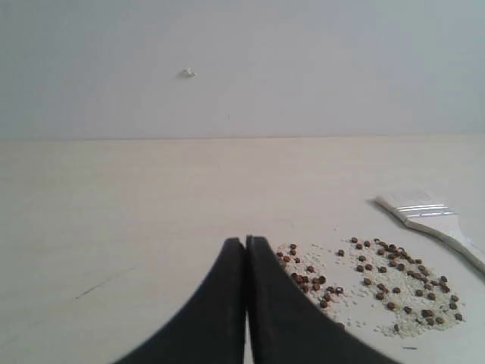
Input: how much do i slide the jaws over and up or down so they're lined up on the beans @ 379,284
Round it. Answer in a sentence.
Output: Shift 15 centimetres right and 20 centimetres down.
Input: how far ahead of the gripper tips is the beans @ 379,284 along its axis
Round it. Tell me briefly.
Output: 25 centimetres.
